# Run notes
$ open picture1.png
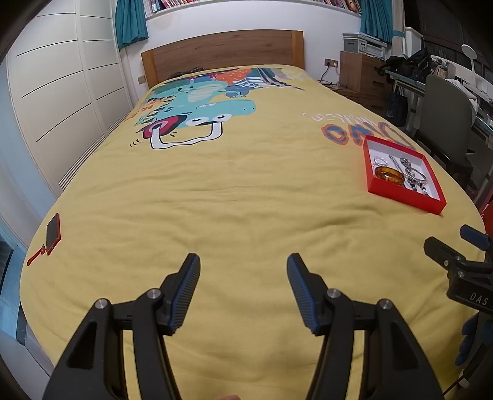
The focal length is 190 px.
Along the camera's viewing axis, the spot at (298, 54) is 132.6 cm out.
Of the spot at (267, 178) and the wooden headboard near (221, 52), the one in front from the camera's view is the spot at (267, 178).
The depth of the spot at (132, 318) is 5.8 cm.
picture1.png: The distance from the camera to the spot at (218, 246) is 27.1 cm.
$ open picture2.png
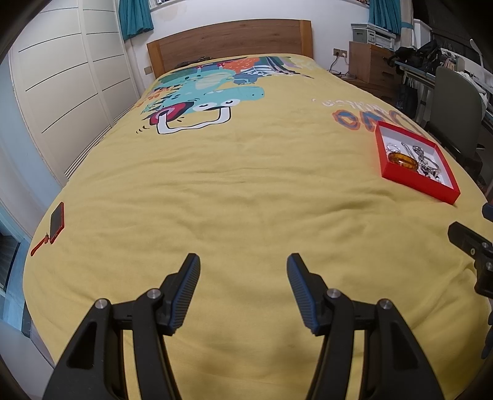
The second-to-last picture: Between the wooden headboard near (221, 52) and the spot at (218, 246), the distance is 181.6 cm.
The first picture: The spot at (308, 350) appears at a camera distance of 15.5 cm.
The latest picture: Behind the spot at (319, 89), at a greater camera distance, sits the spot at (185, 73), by 48.7 cm.
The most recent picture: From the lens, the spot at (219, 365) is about 14.3 cm away.
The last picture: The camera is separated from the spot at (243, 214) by 26.8 cm.
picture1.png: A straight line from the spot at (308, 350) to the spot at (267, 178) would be 29.2 cm long.
